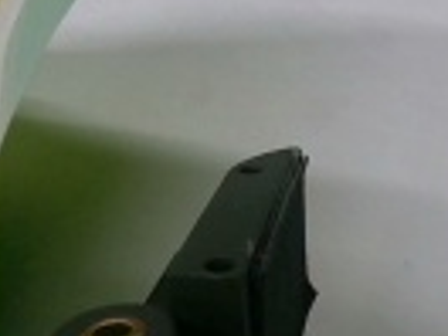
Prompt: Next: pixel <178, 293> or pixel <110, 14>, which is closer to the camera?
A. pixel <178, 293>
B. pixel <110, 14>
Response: A

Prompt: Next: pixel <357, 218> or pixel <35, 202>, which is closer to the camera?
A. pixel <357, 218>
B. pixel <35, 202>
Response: A

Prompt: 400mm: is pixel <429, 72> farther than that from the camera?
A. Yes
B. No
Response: B

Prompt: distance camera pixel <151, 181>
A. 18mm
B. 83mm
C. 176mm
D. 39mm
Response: C

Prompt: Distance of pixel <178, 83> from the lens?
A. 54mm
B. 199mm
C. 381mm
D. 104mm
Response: B

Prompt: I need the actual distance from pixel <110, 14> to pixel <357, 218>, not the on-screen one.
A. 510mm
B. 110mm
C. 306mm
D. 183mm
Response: B

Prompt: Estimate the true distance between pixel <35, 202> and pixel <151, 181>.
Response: 26mm.

